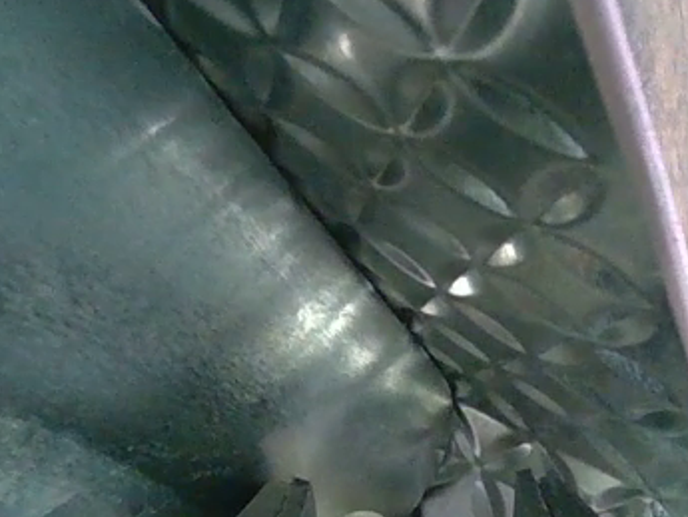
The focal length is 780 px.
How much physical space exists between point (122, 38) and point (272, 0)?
0.068 ft

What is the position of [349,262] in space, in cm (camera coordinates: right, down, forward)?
(0.1, 0.0, 9.8)

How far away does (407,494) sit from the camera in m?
0.119

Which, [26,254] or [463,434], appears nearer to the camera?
[26,254]

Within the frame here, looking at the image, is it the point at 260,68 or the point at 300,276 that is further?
the point at 300,276

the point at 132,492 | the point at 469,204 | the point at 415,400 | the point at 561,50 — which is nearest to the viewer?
the point at 561,50

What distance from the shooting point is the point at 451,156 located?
0.194 feet

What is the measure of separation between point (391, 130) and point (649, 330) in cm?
2.6

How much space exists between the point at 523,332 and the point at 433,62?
0.123ft

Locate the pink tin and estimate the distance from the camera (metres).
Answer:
(643, 214), 0.049 metres

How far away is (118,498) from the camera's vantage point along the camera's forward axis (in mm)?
83

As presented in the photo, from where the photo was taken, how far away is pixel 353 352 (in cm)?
10.3

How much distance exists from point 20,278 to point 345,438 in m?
0.051

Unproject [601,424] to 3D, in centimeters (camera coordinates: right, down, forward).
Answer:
(2.9, 1.9, 8.6)

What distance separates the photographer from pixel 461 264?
0.248ft

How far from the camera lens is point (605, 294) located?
0.061 meters

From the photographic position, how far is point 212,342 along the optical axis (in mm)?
87

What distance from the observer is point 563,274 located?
0.063 meters
